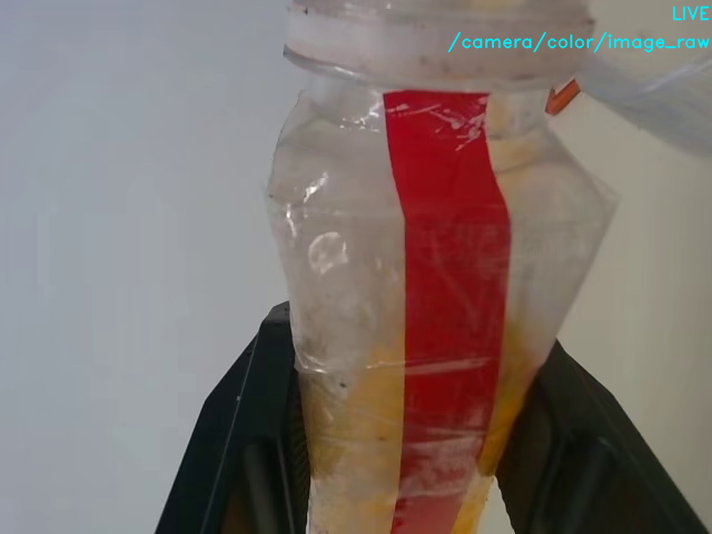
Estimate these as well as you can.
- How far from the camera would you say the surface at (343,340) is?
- Approximately 61 mm.
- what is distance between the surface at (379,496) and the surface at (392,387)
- 23 mm or so.
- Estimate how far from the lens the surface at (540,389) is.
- The depth is 63 mm.
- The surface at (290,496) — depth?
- Its depth is about 62 mm.
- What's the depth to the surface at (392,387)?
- It's roughly 62 mm from the lens.
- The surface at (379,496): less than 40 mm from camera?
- No.
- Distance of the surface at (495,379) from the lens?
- I'd estimate 61 mm.
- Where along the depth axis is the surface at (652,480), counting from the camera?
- The depth is 60 mm.
